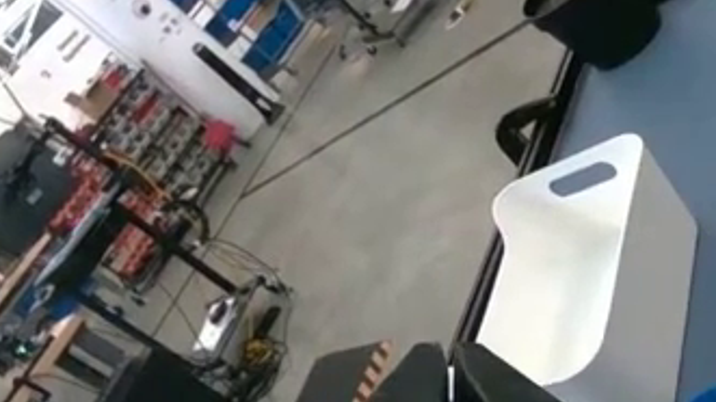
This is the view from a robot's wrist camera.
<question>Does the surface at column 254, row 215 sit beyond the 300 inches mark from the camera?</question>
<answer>nope</answer>
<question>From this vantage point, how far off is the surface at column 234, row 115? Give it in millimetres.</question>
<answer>5983 millimetres</answer>
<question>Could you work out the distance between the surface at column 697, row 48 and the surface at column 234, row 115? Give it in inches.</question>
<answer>218.1 inches</answer>
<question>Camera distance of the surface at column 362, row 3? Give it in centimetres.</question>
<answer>587.2 centimetres</answer>
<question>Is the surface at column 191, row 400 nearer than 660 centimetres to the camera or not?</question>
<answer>yep</answer>
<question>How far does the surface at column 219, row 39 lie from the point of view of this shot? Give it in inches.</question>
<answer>233.9 inches</answer>
